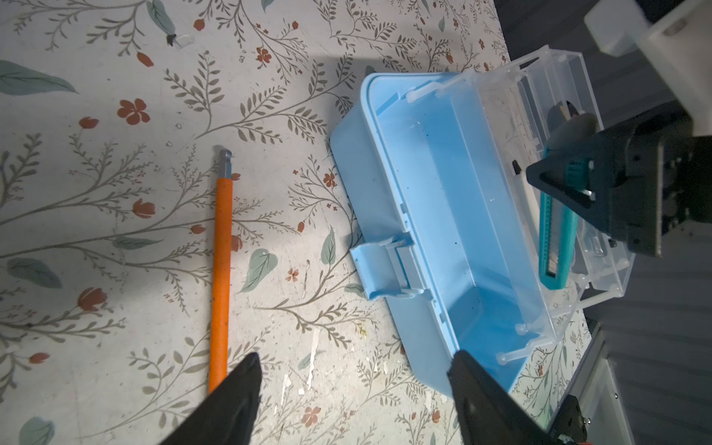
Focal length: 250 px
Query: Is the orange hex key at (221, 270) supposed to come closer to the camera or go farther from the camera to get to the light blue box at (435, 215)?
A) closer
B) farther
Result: B
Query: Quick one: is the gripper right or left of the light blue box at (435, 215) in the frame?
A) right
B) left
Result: B
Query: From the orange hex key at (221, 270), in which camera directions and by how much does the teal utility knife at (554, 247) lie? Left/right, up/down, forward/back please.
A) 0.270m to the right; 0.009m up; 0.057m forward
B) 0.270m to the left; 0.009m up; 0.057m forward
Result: A
